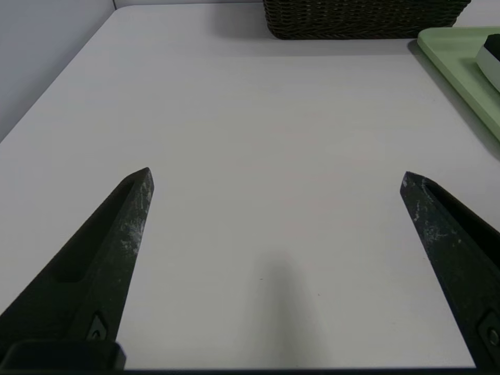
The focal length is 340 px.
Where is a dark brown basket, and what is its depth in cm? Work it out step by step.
Position in the image: (301, 19)
Opposite edges: (266, 19), (455, 19)
Size in pixels = 455 - 266 = 189 px
True size ≈ 23.2 cm
Distance = focal length * true size / size in pixels = 340 * 23.2 / 189 = 41.7 cm
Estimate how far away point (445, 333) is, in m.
0.167
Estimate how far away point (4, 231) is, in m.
0.221
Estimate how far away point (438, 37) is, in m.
0.413
